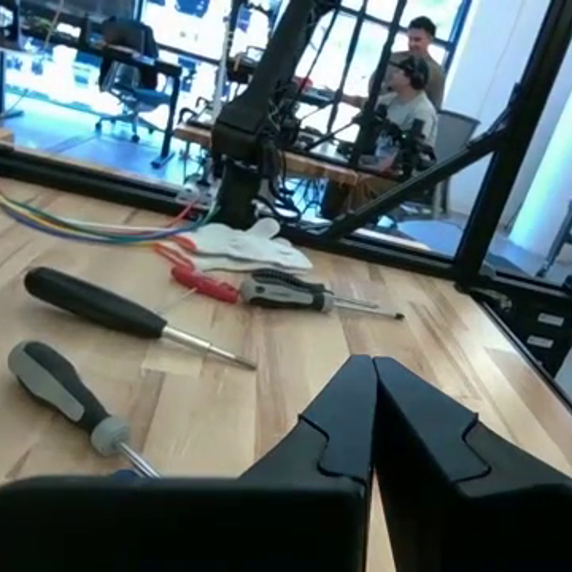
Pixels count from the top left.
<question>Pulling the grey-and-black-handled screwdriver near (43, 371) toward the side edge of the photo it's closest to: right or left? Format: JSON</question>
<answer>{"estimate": "left"}</answer>
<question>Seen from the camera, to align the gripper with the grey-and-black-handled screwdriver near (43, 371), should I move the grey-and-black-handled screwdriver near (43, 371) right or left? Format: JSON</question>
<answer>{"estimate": "right"}</answer>
